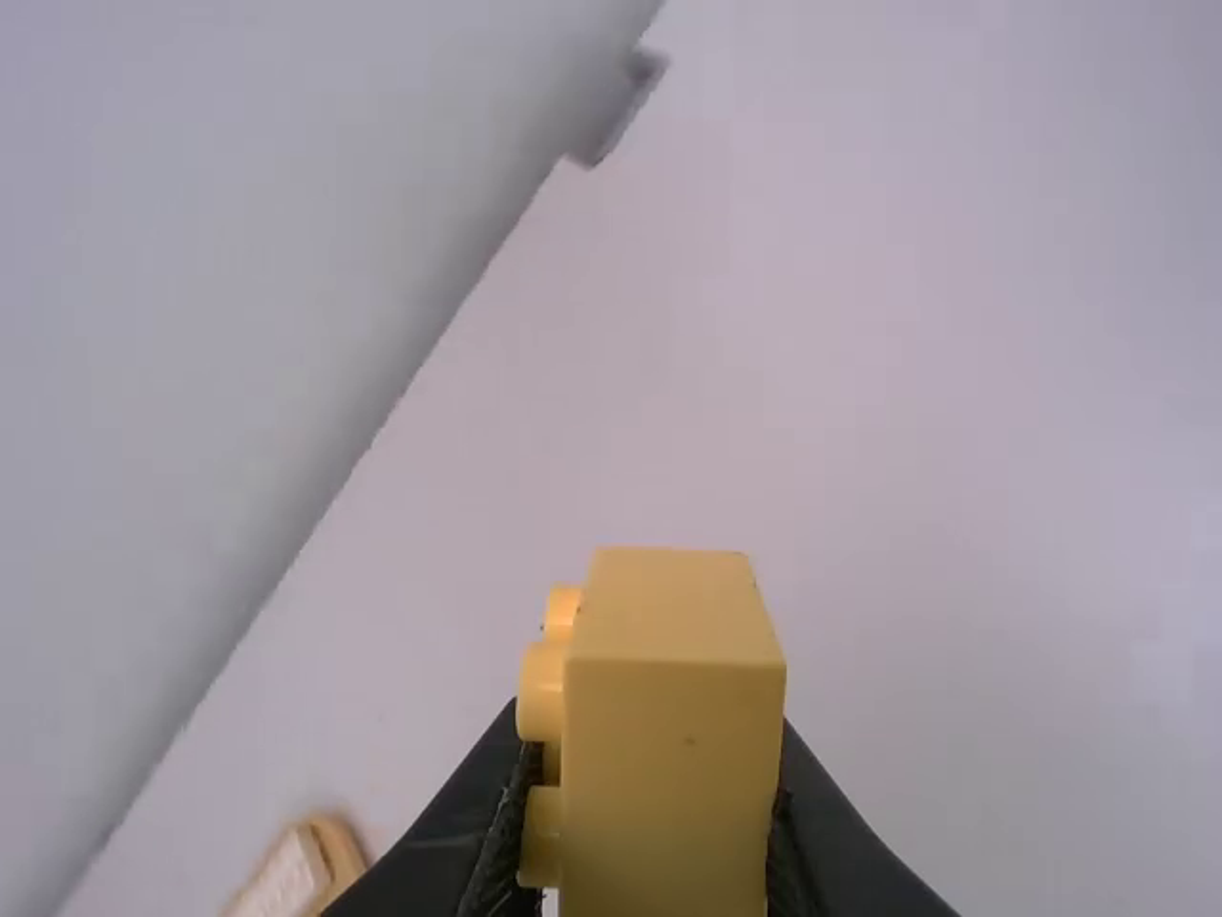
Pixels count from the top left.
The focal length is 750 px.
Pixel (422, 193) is 0.040 meters above the table.
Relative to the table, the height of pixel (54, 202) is 0.171 meters.
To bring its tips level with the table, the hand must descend 0.177 meters.
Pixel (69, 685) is 0.060 meters above the table.
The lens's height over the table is 0.261 meters.
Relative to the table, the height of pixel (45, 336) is 0.152 meters.
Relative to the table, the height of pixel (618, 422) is 0.000 meters.
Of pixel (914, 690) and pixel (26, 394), pixel (26, 394) is higher.
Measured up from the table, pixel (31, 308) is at 0.161 meters.
